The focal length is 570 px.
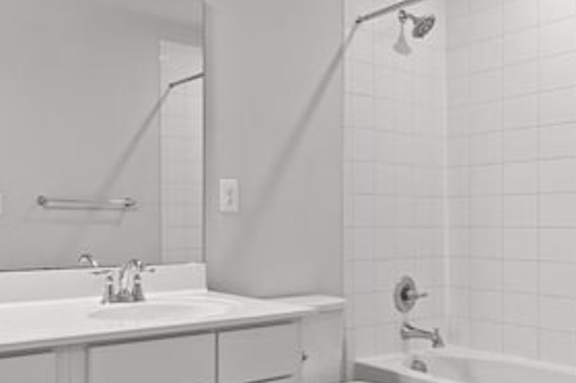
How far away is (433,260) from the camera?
3256mm

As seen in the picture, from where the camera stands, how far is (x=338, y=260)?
109 inches

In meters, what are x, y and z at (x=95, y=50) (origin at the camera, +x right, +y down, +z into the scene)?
(-0.68, -0.50, 1.94)

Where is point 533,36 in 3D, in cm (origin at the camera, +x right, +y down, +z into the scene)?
(110, -73, 313)

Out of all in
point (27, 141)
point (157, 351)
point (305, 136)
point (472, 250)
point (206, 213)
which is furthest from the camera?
point (472, 250)

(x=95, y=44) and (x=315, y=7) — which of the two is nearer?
(x=95, y=44)

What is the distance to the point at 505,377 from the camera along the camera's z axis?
305cm

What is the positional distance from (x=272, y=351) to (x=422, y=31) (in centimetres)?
179

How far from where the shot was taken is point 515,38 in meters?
3.18

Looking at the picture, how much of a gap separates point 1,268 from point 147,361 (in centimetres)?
60

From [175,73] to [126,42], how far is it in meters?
0.23

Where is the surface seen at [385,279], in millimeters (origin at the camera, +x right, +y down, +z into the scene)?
(431, 426, 2975)

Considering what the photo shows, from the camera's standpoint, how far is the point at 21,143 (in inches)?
67.3

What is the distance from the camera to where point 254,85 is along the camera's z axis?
2446mm

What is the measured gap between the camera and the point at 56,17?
72.0 inches

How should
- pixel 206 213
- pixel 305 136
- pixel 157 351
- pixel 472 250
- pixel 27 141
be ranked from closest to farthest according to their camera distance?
pixel 157 351 < pixel 27 141 < pixel 206 213 < pixel 305 136 < pixel 472 250

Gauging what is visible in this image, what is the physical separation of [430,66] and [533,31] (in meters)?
0.46

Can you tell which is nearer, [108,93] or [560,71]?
[108,93]

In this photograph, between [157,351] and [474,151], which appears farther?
[474,151]

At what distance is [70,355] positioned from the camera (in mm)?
1294

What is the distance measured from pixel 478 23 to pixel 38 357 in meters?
2.85

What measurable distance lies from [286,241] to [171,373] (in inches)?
44.4

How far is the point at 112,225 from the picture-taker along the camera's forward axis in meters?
1.94
